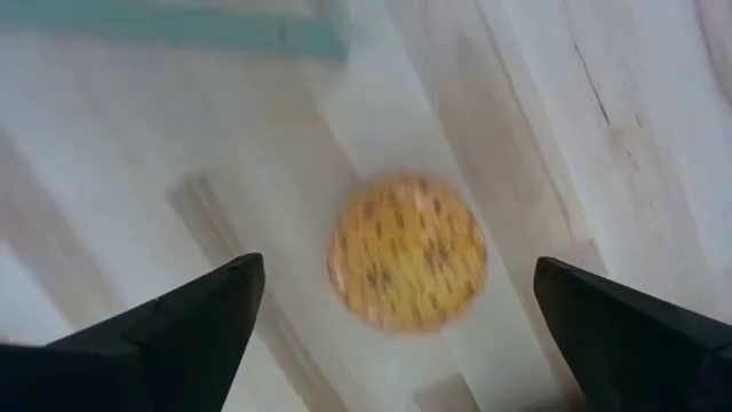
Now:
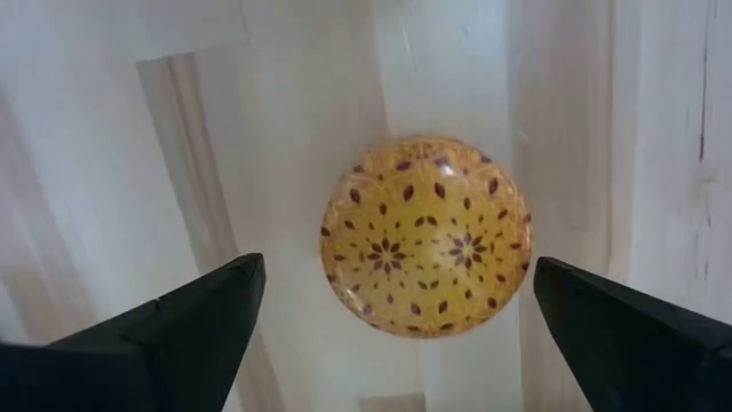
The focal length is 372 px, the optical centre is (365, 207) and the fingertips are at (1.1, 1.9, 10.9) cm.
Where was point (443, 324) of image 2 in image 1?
[441, 317]
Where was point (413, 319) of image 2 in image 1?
[417, 321]
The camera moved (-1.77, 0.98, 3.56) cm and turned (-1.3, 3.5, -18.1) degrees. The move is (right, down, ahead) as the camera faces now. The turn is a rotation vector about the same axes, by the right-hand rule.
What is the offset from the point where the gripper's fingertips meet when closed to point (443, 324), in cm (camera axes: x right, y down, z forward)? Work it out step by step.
Same point in image 1: (441, 317)
Lens distortion: small
Without the rotation = (441, 317) rotated by (1.3, -3.5, 18.1) degrees = (382, 322)
Disparity in x = 382 − 443 = -61 px
Pixels from centre = 382 − 365 = 17 px
Depth = (focal length × move right − pixels from centre × move ahead) / disparity = (372 × (-1.77) − 17 × 3.56) / (-61) = (-658.44 − 60.52) / (-61) = -718.96 / (-61) = 11.8 cm
Right of the camera = (x − centre x) × depth / focal length = (443 − 365) × 11.8 / 372 = 2.5 cm
Down from the camera = (y − centre y) × depth / focal length = (324 − 207) × 11.8 / 372 = 3.7 cm
Offset = (right, down, depth) − fingertips = (2.5, 3.7, 11.8) − (1.1, 1.9, 10.9) = (1.4, 1.8, 0.9) cm
Between the fingers? no
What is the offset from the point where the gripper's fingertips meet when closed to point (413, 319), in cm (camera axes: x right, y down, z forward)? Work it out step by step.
Same point in image 1: (417, 321)
Lens distortion: small
Without the rotation = (417, 321) rotated by (1.3, -3.5, 18.1) degrees = (358, 318)
Disparity in x = 358 − 413 = -55 px
Pixels from centre = 358 − 365 = -7 px
Depth = (focal length × move right − pixels from centre × move ahead) / disparity = (372 × (-1.77) − (-7) × 3.56) / (-55) = (-658.44 − (-24.92)) / (-55) = -633.52 / (-55) = 11.5 cm
Right of the camera = (x − centre x) × depth / focal length = (413 − 365) × 11.5 / 372 = 1.5 cm
Down from the camera = (y − centre y) × depth / focal length = (319 − 207) × 11.5 / 372 = 3.5 cm
Offset = (right, down, depth) − fingertips = (1.5, 3.5, 11.5) − (1.1, 1.9, 10.9) = (0.4, 1.6, 0.6) cm
Between the fingers? maybe
